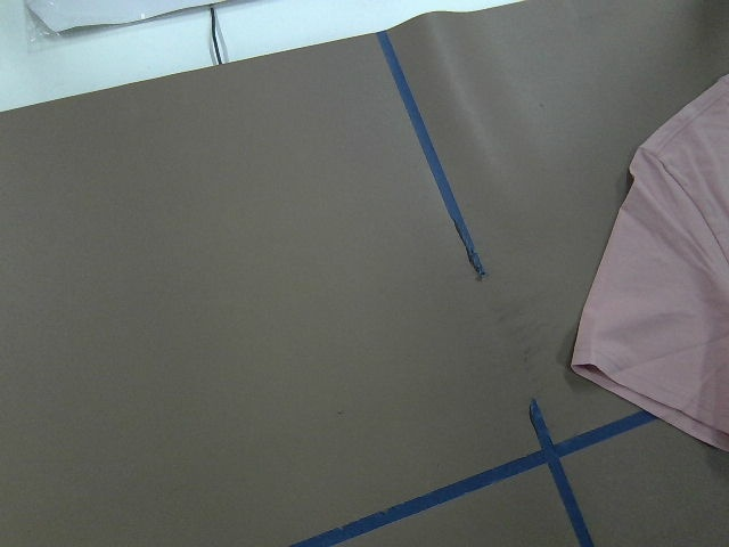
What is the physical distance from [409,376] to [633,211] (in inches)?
9.98

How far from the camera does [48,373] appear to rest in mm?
386

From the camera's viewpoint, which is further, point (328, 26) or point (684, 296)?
point (328, 26)

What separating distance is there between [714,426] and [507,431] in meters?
0.17

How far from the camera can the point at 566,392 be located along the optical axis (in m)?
0.42

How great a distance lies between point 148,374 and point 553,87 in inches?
17.18

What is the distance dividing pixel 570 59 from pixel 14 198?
510mm

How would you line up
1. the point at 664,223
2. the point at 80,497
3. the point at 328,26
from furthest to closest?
the point at 328,26
the point at 664,223
the point at 80,497

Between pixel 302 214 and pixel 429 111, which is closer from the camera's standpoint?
pixel 302 214

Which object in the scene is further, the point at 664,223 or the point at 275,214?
the point at 664,223

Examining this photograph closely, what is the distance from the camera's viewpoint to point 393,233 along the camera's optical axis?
444 millimetres

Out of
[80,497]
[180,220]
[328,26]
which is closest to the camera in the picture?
[80,497]

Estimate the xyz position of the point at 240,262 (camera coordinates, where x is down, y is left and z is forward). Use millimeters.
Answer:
(-11, 99, 424)

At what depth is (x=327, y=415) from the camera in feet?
1.30

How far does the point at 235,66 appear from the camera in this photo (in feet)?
1.55

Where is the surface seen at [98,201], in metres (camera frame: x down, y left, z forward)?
(-0.061, 0.214, 0.426)

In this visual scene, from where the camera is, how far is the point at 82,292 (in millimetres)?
405

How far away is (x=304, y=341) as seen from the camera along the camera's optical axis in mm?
411

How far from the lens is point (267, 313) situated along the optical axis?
1.359 feet

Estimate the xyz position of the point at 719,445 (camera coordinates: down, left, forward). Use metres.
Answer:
(0.134, -0.282, 0.419)

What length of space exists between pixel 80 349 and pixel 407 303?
0.820ft

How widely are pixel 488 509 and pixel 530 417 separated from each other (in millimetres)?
76

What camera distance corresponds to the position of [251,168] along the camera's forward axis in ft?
1.47
